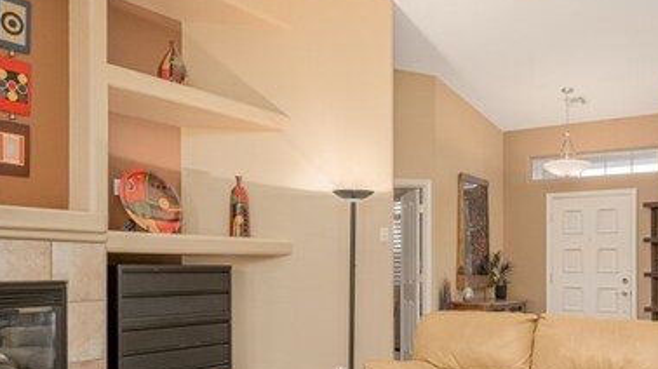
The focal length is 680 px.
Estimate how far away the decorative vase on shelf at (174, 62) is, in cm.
470.7
